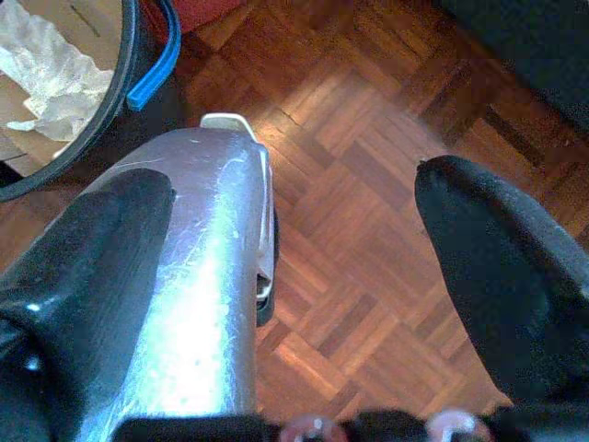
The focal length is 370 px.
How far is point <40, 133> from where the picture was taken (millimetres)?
~424 mm
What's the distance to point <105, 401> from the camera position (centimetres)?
~7.0 cm
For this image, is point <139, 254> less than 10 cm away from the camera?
yes
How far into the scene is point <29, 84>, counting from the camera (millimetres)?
~409 mm
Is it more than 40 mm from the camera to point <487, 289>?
yes
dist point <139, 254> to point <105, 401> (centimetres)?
~2.8 cm
